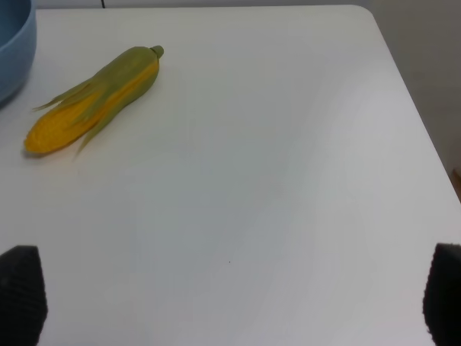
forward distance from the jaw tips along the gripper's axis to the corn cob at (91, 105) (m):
0.356
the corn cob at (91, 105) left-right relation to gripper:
left
